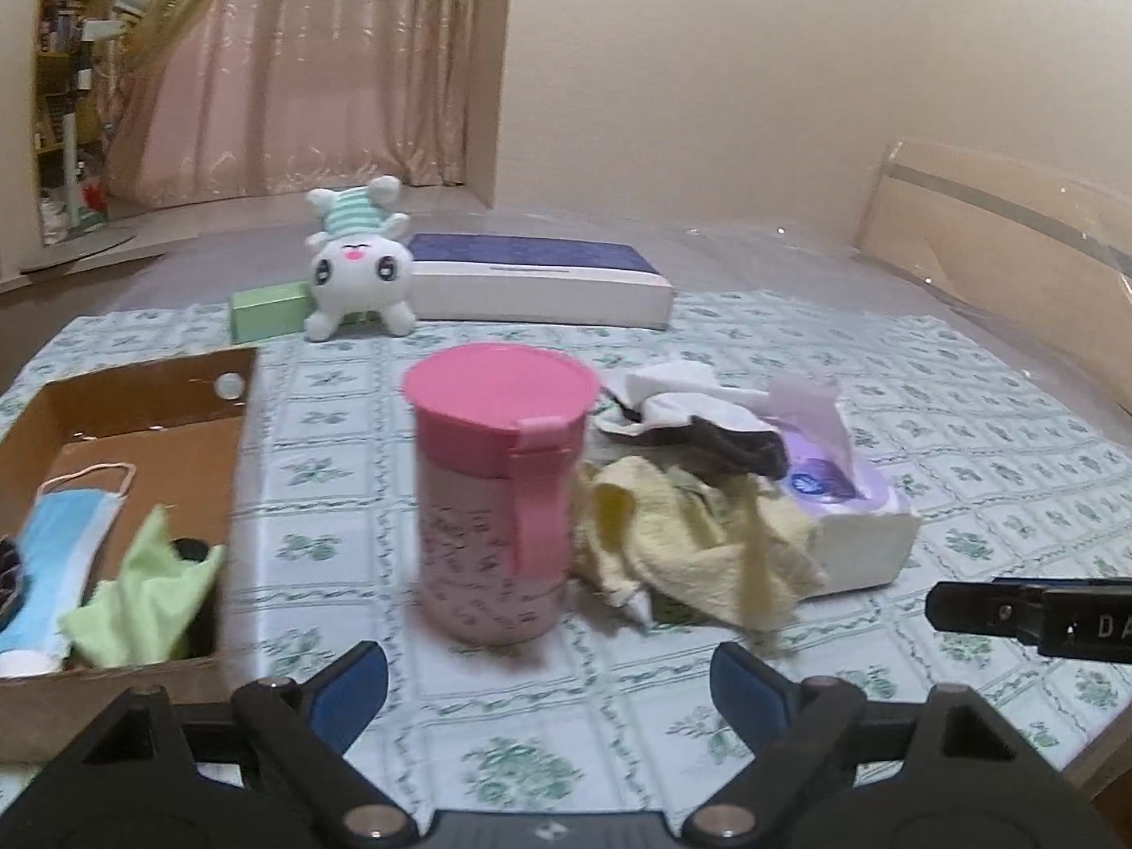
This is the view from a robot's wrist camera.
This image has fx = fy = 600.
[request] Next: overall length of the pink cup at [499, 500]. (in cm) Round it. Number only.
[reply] 16
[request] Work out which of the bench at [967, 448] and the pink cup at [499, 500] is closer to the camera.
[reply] pink cup
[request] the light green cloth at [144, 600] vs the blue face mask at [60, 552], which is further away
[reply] blue face mask
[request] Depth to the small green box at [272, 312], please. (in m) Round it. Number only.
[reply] 0.62
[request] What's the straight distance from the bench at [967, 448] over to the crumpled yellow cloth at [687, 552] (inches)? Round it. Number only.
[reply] 19
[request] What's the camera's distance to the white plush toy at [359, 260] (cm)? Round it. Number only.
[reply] 60
